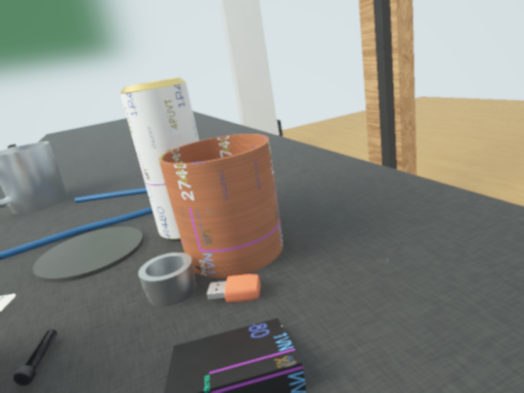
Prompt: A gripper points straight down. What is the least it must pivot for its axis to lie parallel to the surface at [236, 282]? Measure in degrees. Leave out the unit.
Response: 89

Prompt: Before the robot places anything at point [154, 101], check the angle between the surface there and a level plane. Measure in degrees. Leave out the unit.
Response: 90

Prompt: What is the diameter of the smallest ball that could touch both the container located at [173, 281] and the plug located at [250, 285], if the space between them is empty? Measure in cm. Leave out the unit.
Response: 1.2

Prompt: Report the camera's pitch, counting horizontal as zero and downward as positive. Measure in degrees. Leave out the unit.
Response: 20

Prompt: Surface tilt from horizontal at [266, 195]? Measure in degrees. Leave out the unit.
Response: 89

